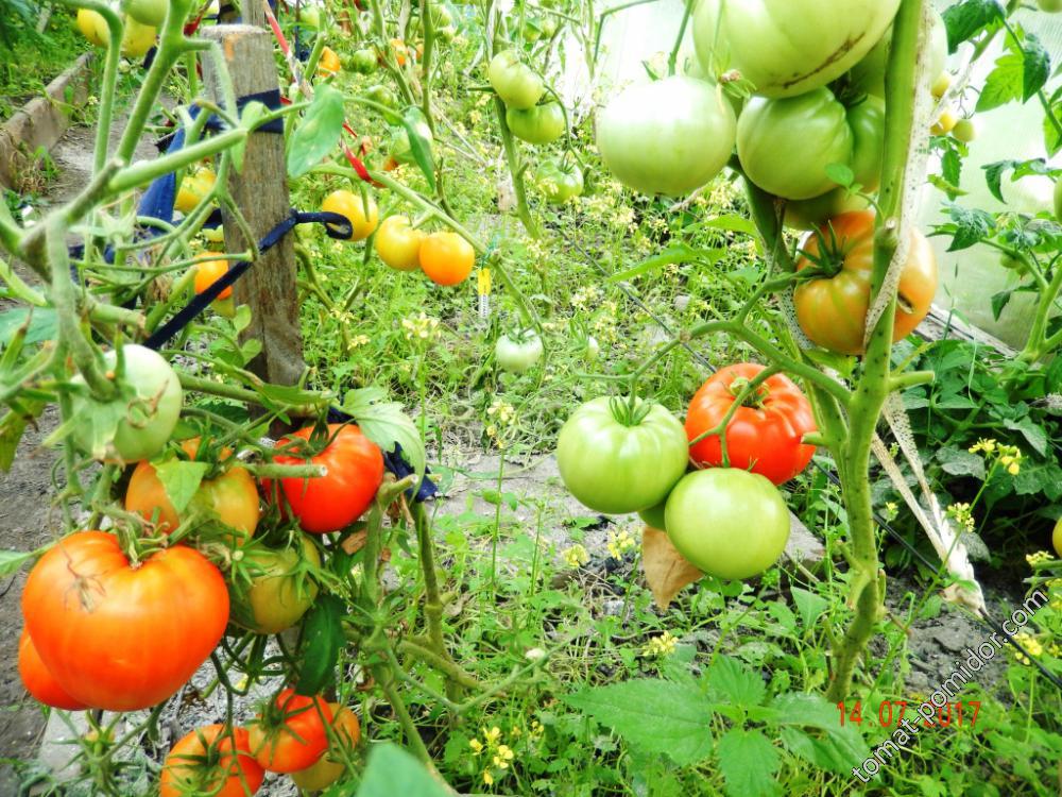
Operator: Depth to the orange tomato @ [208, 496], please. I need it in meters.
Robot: 0.523 metres.
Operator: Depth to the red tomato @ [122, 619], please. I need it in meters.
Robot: 0.456 metres.
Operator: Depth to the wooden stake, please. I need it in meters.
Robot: 0.620 metres.
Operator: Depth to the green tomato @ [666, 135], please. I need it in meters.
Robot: 0.494 metres.
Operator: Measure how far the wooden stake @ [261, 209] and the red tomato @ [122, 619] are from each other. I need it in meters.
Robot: 0.287 metres.
